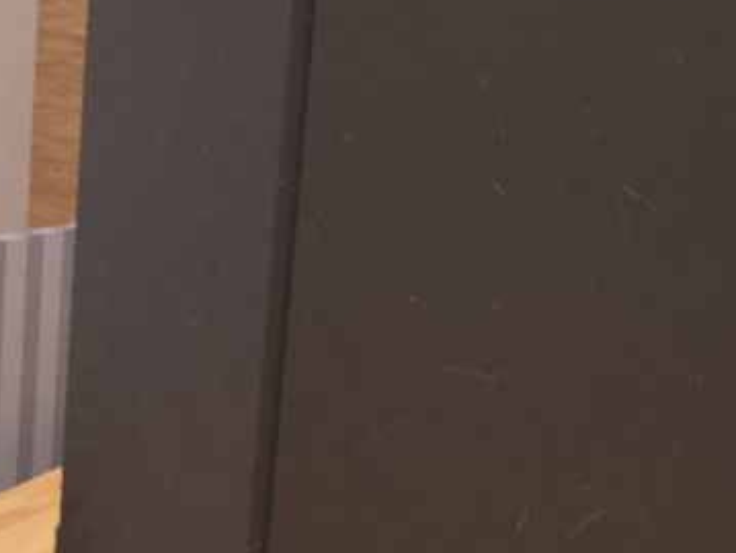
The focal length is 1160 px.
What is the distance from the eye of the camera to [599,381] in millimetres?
351

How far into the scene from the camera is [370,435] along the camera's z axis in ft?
1.048

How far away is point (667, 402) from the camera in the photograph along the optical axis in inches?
14.38

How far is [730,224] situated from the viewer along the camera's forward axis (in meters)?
0.361

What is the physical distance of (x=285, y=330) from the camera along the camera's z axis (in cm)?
30.2
